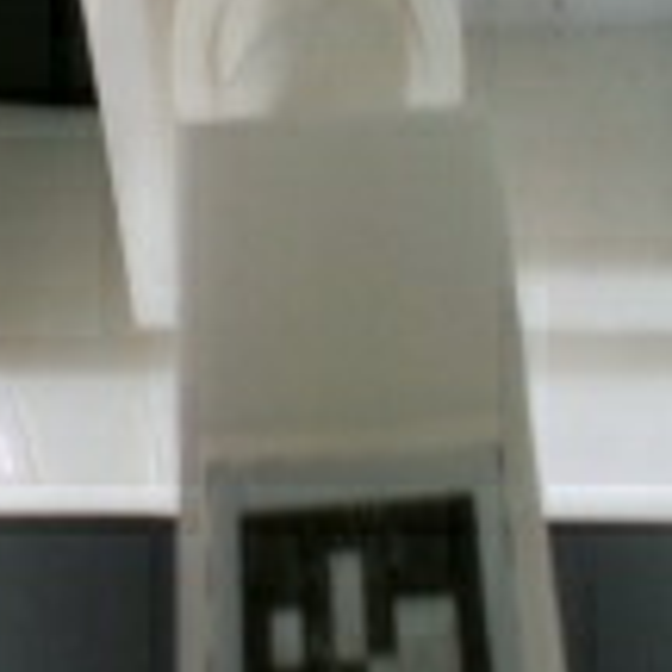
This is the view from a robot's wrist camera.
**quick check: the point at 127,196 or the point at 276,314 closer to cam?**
The point at 276,314 is closest.

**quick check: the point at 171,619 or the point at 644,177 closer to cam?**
The point at 644,177 is closest.

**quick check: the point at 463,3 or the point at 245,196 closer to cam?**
The point at 245,196 is closest.

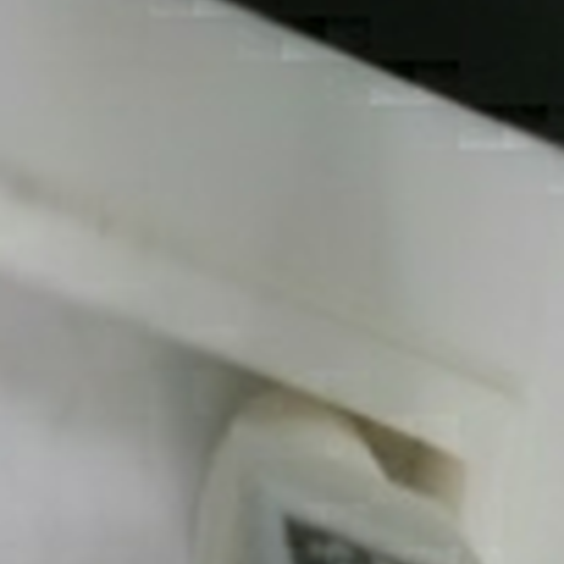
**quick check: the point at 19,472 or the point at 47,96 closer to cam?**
The point at 47,96 is closest.

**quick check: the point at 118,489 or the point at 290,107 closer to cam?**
The point at 290,107 is closest.

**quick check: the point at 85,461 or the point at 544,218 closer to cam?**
The point at 544,218 is closest.

